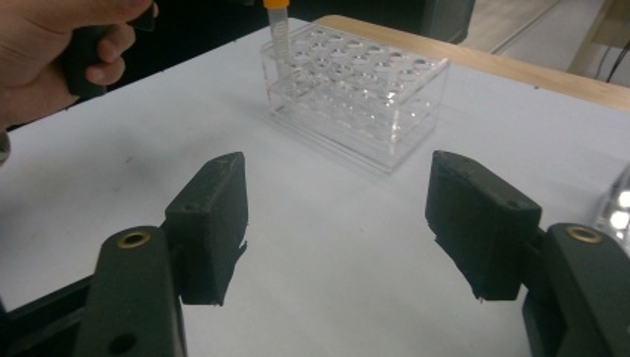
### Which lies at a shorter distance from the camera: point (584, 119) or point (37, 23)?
point (37, 23)

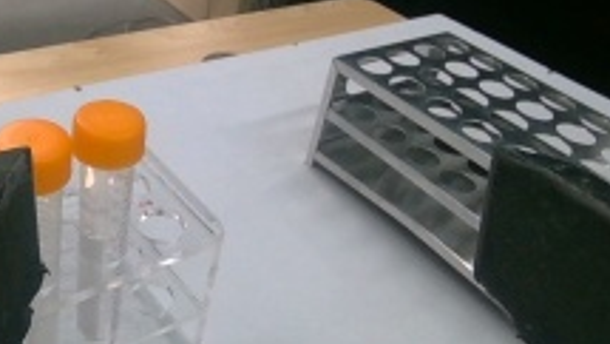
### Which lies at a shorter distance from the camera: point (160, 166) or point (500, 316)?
point (160, 166)

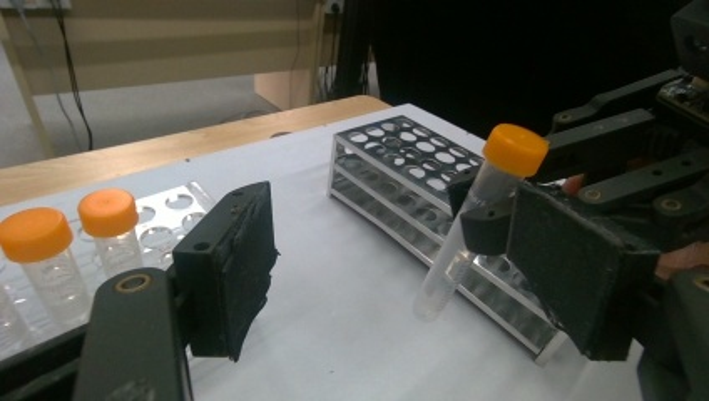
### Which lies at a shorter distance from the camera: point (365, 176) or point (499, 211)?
point (499, 211)

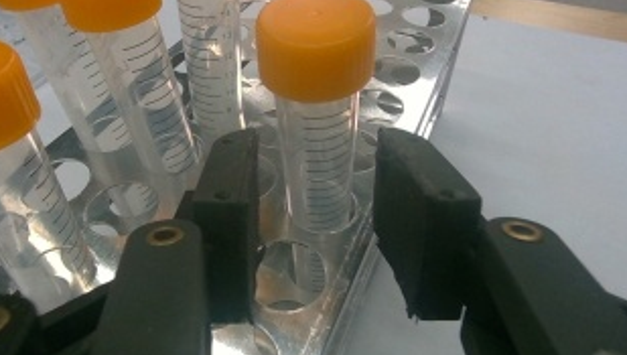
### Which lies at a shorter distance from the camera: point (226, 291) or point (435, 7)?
point (226, 291)

